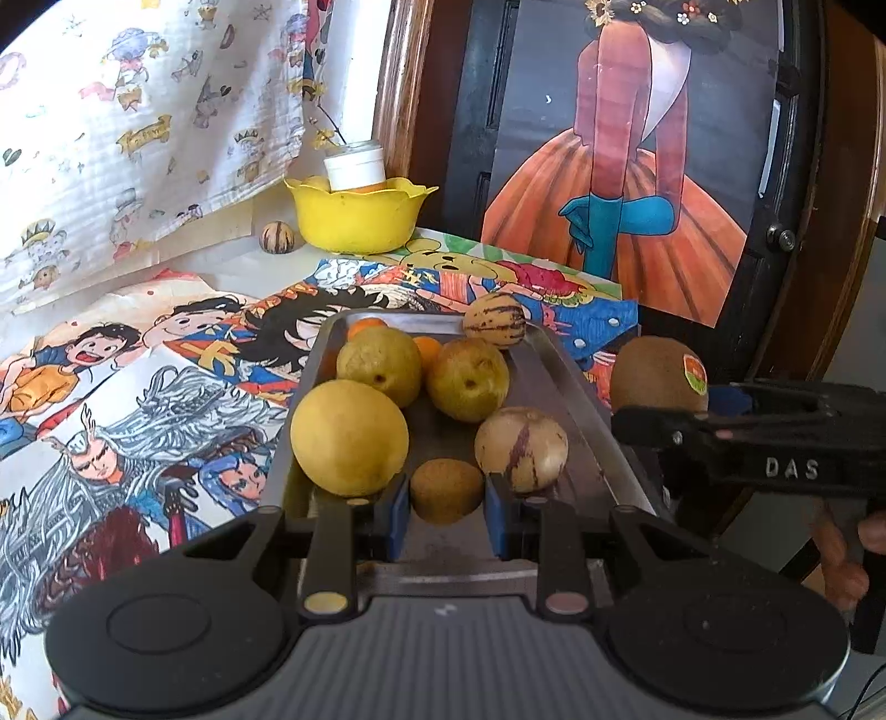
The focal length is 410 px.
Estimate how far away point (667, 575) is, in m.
0.060
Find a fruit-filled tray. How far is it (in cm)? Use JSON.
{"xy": [453, 561], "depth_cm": 17.4}
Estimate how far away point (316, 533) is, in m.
0.083
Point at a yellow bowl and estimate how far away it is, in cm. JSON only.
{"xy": [361, 223], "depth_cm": 49.6}
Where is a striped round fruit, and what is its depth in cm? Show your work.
Location: (493, 318)
Edge pixels: (468, 308), (525, 329)
Apparent span = √((525 − 468)² + (329 − 308)²) = 61 px
Real span ≈ 4.9 cm
Depth = focal length × real span / apparent span = 410 × 4.9 / 61 = 32.9 cm
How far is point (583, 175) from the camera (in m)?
0.746
